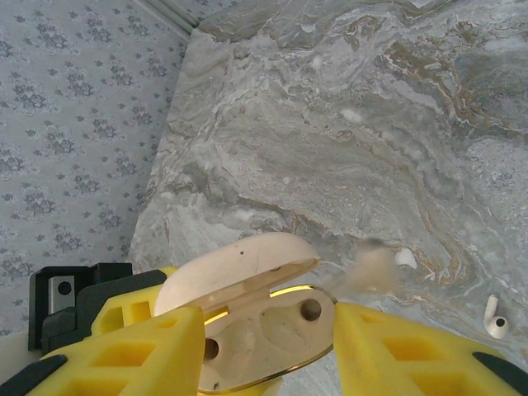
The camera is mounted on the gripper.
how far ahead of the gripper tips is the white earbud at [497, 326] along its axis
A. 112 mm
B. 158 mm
A. 112 mm
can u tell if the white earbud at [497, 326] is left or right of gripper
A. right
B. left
A. right
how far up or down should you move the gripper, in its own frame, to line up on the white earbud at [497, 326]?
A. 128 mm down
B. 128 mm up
A. 128 mm down
